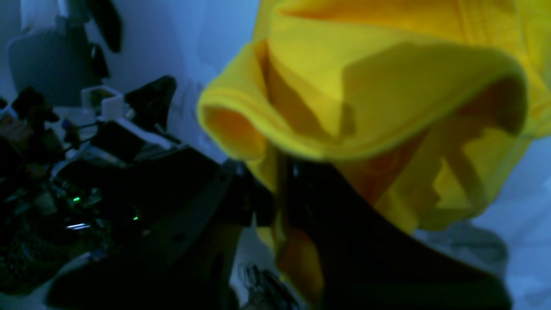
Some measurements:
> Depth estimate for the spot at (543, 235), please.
17.4 cm.
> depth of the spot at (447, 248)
21.7 cm.
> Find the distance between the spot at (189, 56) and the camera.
43.0 cm.
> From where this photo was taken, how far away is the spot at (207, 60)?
39.6 cm.
